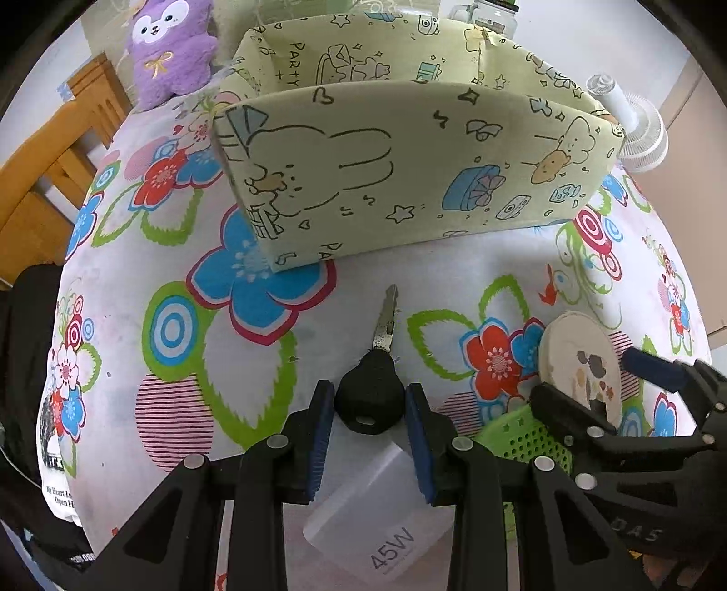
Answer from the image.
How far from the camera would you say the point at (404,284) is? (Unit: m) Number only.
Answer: 0.144
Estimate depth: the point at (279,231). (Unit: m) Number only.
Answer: 0.108
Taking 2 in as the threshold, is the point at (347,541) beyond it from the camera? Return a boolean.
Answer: true
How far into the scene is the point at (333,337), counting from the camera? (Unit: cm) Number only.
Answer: 13.4
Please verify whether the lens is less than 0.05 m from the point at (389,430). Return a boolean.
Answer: false
